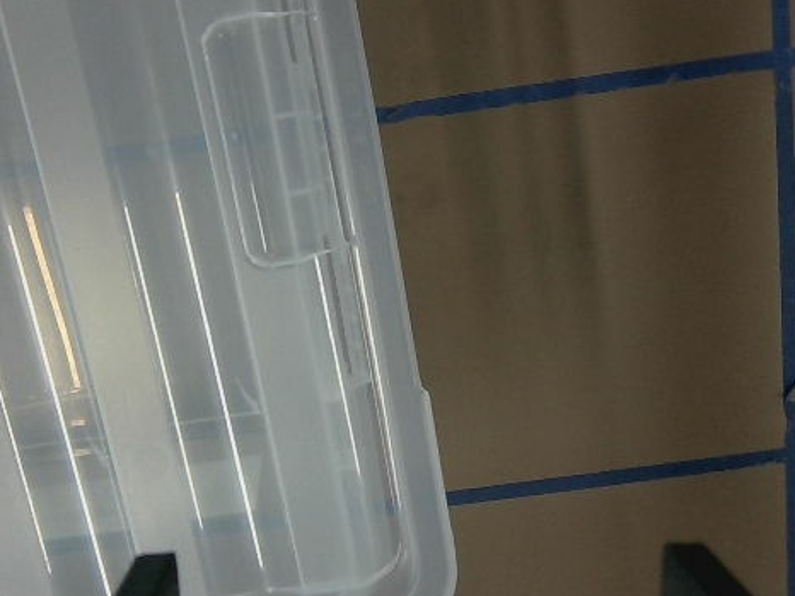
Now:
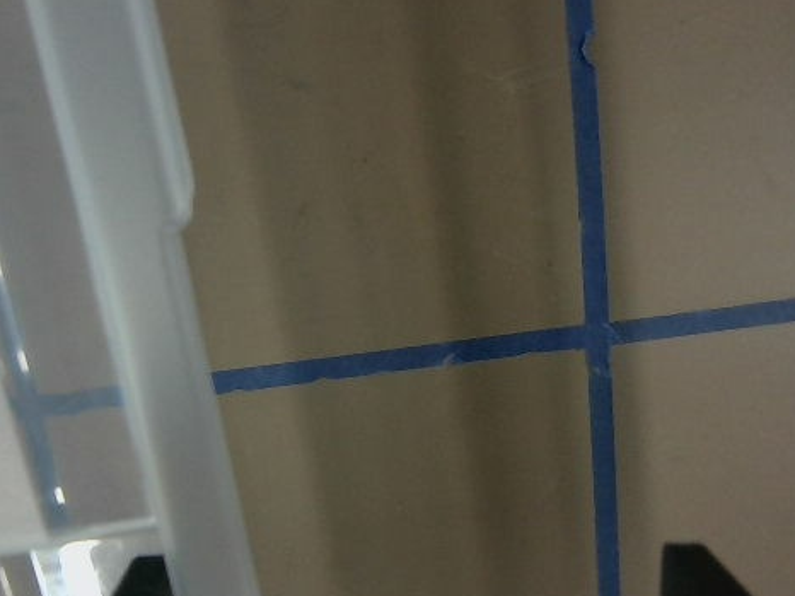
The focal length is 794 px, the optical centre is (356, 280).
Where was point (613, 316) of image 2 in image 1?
[794, 43]
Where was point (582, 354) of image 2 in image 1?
[771, 73]
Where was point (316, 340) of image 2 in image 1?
[574, 64]
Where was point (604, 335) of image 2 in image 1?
[787, 58]
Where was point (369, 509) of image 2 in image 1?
[608, 201]
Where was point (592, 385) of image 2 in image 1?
[778, 98]
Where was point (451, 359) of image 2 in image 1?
[673, 78]
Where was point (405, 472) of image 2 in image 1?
[636, 170]
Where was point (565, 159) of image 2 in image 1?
out of view
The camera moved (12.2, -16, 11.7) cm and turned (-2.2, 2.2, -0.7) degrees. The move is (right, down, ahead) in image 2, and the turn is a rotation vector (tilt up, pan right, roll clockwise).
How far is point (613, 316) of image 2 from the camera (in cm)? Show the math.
Same point in image 1: (794, 43)
Lens distortion: small
Corrected for the turn = (794, 43) rotated by (2.2, -2.2, 0.7) degrees = (763, 20)
Shift in y = 20 − 316 = -296 px
Pixels from centre = 20 − 280 = -260 px
Depth = (focal length × move down − pixels from centre × move ahead) / shift = (794 × (-16) − (-260) × 11.7) / (-296) = (-12704 − (-3042)) / (-296) = -9662 / (-296) = 32.6 cm
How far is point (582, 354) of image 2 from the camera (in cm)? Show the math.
Same point in image 1: (771, 73)
Lens distortion: small
Corrected for the turn = (771, 73) rotated by (2.2, -2.2, 0.7) degrees = (740, 49)
Shift in y = 49 − 354 = -305 px
Pixels from centre = 49 − 280 = -231 px
Depth = (focal length × move down − pixels from centre × move ahead) / shift = (794 × (-16) − (-231) × 11.7) / (-305) = (-12704 − (-2702.7)) / (-305) = -10001.3 / (-305) = 32.8 cm
